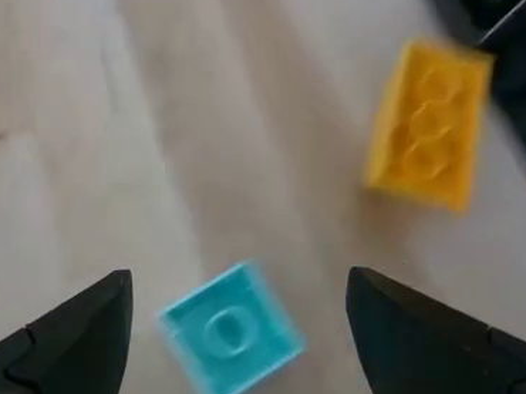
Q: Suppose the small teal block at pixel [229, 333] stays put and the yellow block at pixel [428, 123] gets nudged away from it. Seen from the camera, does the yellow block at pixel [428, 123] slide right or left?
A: Right
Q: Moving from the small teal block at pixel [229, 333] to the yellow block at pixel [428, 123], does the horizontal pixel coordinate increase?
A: Yes
